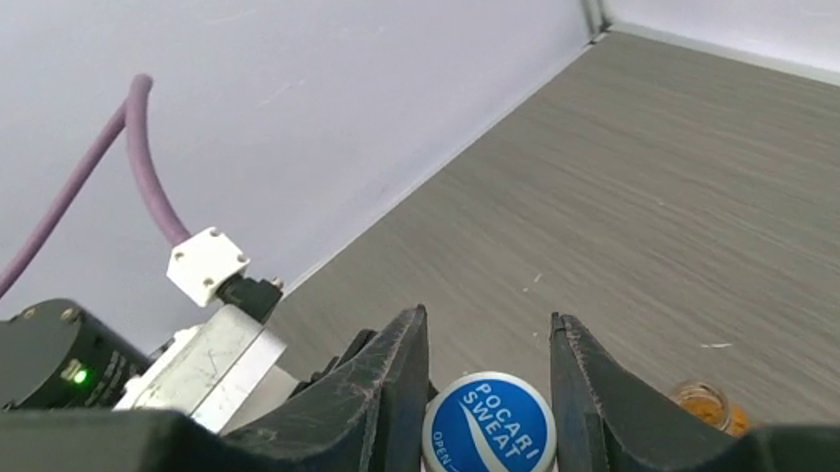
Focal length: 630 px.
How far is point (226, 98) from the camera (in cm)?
67.0
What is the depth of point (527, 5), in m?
0.848
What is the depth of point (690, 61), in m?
0.763
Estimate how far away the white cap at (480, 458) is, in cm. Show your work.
Physical size ~ 2.7 cm
Endpoints: (424, 458), (554, 458)
Apparent size = 554 - 424 = 130 px
Distance from the camera = focal length * physical size / apparent size = 630 * 2.7 / 130 = 13.1 cm
